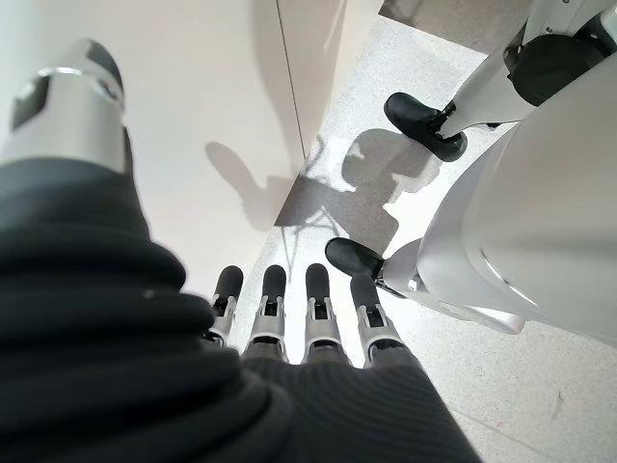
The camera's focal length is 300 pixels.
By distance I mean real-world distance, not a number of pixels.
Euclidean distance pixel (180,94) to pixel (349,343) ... 22.6 inches
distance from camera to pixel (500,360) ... 23.2 inches
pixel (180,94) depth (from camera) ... 7.0 inches
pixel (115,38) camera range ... 5.0 inches
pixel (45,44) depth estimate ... 4.2 inches
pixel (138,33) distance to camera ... 5.4 inches
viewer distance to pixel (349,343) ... 24.1 inches
